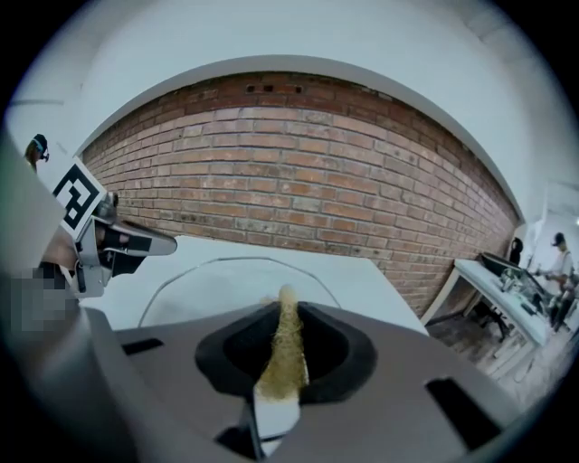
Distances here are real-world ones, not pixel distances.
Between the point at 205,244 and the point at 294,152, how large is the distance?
0.484 m

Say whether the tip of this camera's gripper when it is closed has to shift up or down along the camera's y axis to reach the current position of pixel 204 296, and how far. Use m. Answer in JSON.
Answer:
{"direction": "down", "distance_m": 0.085}

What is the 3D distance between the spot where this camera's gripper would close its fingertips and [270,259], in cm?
32.9

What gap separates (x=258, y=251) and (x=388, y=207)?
584mm

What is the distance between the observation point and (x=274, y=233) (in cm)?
59.7

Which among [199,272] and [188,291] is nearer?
[188,291]

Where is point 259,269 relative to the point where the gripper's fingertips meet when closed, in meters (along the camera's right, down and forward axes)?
(-0.082, 0.049, 0.268)

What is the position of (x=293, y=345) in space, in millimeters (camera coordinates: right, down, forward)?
(2, 83, 84)

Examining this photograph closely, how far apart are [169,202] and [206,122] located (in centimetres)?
43.2

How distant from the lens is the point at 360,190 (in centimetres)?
51.5

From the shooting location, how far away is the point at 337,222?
566mm

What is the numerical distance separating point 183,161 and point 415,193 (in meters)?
1.099

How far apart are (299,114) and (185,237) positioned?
670mm

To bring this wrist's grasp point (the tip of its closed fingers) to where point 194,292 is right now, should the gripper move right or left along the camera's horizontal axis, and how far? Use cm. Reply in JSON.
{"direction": "left", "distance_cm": 21.4}

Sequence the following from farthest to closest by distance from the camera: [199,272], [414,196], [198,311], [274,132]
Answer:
[414,196], [274,132], [199,272], [198,311]

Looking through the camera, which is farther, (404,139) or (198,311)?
(404,139)

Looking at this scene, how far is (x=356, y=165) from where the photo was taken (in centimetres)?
48.3

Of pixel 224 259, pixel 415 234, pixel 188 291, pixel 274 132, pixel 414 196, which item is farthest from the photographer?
pixel 415 234

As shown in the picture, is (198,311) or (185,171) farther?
(185,171)

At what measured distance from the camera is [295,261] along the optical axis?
43.6 cm

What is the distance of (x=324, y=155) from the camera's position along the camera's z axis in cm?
47.9

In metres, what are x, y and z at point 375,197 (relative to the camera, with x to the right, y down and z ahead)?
(0.366, -0.156, 0.521)

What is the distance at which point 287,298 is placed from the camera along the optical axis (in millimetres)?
113

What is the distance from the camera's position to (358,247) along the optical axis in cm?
60.1

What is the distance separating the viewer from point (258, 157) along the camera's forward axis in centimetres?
49.2

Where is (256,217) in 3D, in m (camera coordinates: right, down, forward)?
(-0.146, -0.071, 0.575)

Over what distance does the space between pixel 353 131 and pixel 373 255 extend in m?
0.564
